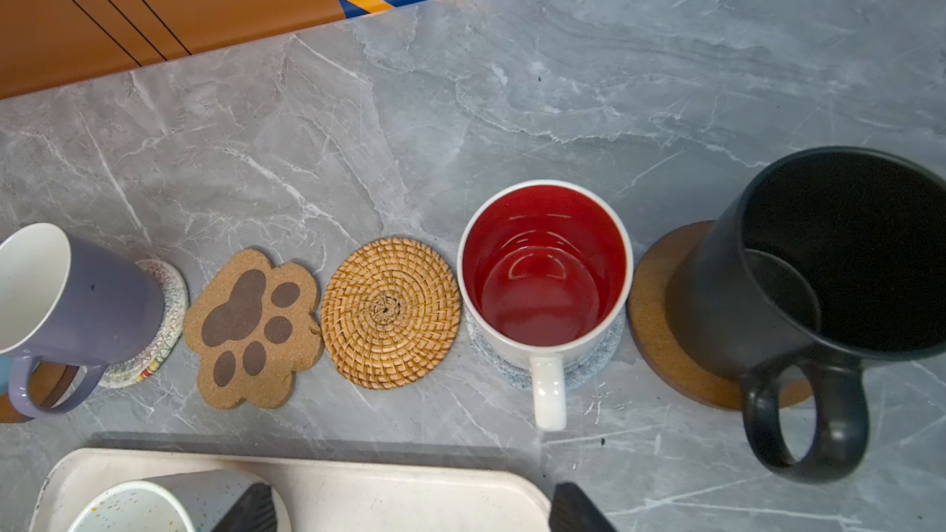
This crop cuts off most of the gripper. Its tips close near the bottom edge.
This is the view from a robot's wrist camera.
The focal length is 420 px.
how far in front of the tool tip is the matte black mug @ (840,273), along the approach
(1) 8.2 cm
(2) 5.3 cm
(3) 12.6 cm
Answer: 3
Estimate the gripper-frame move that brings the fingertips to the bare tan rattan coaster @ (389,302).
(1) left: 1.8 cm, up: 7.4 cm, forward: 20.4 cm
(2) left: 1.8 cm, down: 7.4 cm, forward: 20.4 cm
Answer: 2
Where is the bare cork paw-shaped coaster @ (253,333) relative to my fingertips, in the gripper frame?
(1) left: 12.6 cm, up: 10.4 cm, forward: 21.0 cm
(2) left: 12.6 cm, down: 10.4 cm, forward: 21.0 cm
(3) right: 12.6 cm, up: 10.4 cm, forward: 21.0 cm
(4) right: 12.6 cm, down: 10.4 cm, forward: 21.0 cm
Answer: 2
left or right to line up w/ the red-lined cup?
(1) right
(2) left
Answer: 1
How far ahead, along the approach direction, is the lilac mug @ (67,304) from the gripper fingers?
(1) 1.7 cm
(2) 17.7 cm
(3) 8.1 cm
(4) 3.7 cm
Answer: 2
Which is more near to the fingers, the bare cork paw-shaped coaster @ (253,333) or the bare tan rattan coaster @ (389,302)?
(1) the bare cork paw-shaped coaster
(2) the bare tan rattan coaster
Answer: 2
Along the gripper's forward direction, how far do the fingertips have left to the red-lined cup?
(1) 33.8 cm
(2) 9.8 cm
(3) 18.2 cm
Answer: 3
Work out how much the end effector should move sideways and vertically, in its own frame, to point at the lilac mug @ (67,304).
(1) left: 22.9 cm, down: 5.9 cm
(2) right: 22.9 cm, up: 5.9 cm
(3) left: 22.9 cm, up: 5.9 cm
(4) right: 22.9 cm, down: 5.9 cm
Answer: 1
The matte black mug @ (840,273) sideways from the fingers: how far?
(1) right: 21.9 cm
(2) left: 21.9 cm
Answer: 1
